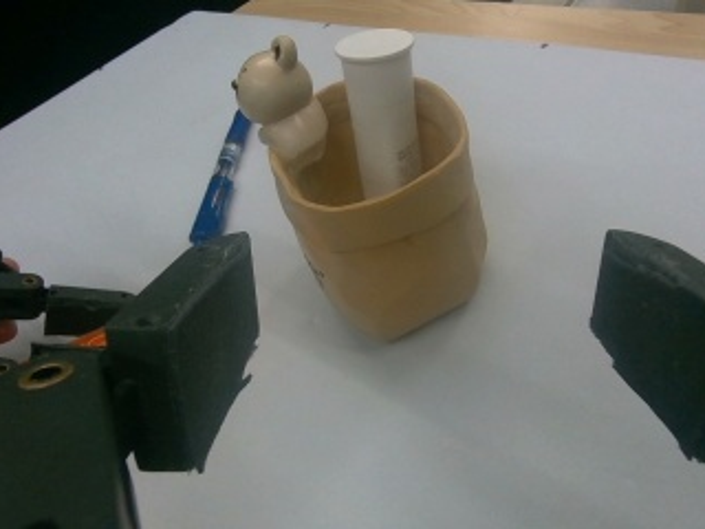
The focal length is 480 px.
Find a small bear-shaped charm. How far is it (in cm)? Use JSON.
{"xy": [274, 87], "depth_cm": 15.5}
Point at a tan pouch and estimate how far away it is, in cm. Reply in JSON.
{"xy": [393, 247], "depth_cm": 15.3}
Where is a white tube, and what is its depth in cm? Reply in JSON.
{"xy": [373, 51], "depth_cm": 15.4}
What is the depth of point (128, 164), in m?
0.334
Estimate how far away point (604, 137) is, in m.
0.252
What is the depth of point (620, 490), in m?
0.145
